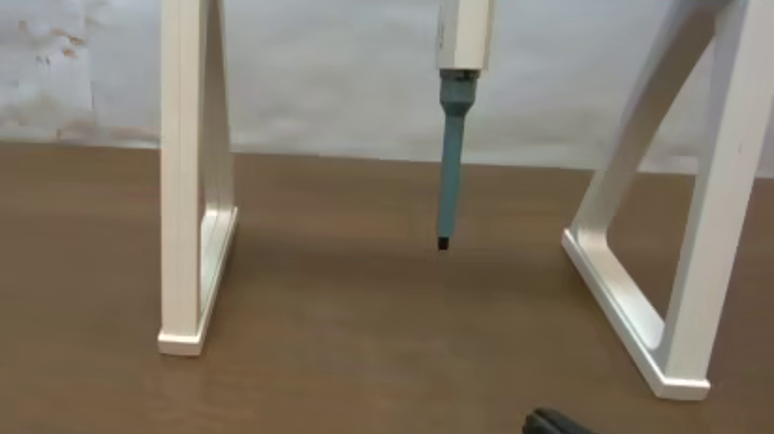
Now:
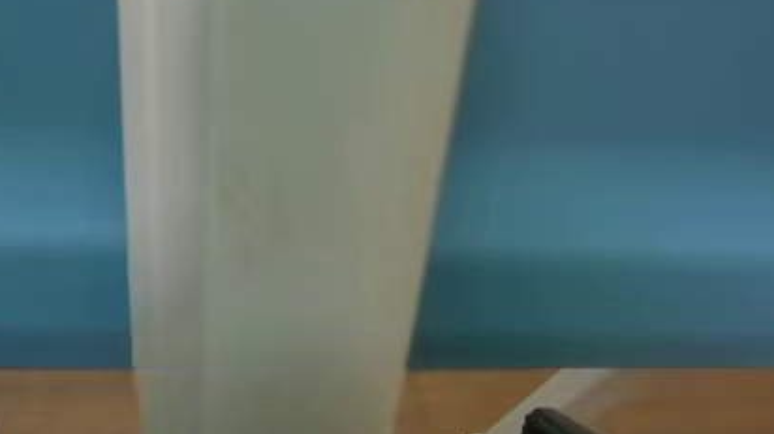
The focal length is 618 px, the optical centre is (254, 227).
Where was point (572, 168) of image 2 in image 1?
out of view
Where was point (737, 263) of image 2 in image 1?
out of view
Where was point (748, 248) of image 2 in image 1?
out of view
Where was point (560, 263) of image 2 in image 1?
out of view
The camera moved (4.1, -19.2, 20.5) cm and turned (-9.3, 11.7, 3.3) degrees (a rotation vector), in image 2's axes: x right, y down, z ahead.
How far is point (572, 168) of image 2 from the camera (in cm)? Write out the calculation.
Same point in image 1: out of view, so can't triangulate
Depth ≈ 7.7 cm
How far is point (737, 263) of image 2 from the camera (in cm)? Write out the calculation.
Same point in image 1: out of view, so can't triangulate
Depth ≈ 8.3 cm
